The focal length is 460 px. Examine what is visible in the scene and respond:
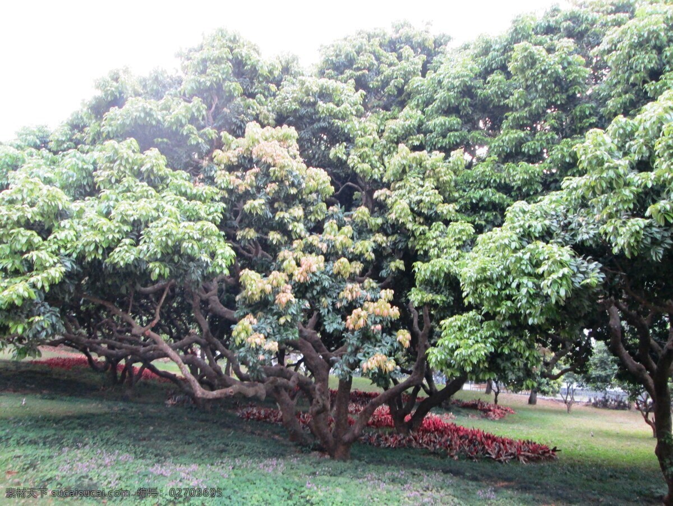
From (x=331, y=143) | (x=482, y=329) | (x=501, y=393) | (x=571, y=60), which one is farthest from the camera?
(x=501, y=393)

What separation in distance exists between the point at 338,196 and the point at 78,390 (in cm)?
1117

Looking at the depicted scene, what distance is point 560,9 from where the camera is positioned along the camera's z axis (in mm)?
10352

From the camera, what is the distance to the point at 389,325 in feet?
28.9

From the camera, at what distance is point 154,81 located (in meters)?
10.4

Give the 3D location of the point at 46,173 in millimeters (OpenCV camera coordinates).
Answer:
(-4690, -1282, 7512)

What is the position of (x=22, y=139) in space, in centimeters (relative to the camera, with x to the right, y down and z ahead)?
(-713, -257, 1056)

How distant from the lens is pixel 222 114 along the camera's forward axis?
9.88 metres

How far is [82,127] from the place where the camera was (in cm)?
1065

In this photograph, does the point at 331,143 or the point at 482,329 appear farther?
the point at 331,143

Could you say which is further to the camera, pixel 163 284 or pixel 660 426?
pixel 660 426

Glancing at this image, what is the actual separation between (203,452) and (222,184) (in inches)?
211

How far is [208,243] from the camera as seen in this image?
23.0ft

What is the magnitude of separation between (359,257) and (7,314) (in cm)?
556

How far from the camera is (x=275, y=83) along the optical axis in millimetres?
11266

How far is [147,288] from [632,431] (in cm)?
1968

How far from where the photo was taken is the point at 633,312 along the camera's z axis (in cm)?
856

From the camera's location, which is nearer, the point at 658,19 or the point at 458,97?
the point at 658,19

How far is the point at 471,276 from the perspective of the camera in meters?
6.50

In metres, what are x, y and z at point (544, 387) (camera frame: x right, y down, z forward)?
(10.44, 6.73, 23.30)

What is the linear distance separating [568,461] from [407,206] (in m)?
8.34

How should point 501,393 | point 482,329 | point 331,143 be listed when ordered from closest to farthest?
point 482,329 → point 331,143 → point 501,393

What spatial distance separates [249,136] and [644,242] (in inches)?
250
